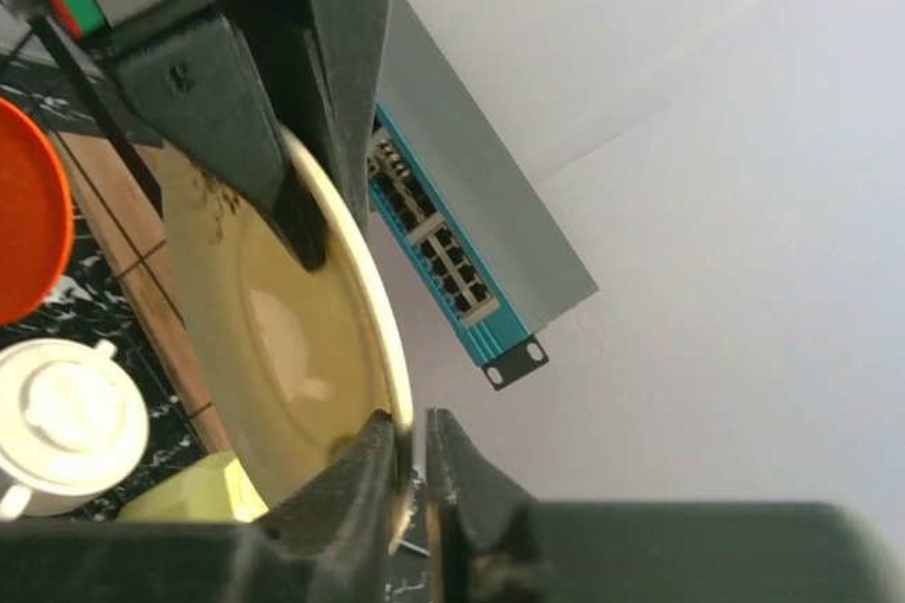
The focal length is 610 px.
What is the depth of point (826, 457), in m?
0.632
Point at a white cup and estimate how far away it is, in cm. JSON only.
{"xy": [49, 421], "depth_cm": 35.8}
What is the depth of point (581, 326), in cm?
70.4
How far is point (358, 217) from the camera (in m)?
0.156
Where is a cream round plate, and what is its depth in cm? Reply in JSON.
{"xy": [291, 327], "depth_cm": 19.2}
